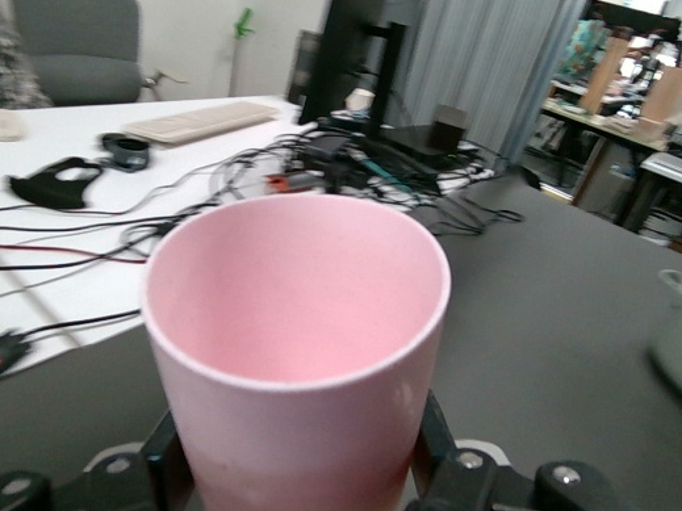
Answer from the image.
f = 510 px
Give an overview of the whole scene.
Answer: A gripper is positioned around a pink cup above a dark grey surface. Behind it, a white desk holds a keyboard, a monitor and a tangle of cables, with a grey chair nearby. More cluttered desks are visible beyond a grey curtain on the right.
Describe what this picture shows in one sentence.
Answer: A pink cup sits between the black jaws of a gripper, with a cluttered office desk behind it.
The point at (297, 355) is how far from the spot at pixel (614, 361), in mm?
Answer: Approximately 702mm.
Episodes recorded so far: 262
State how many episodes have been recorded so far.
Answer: 262 episodes
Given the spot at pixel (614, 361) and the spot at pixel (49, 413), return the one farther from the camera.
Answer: The spot at pixel (614, 361).
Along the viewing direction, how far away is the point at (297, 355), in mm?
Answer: Approximately 163mm.
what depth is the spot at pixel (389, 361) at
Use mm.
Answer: Approximately 89mm.
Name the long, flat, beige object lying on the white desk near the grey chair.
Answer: A keyboard
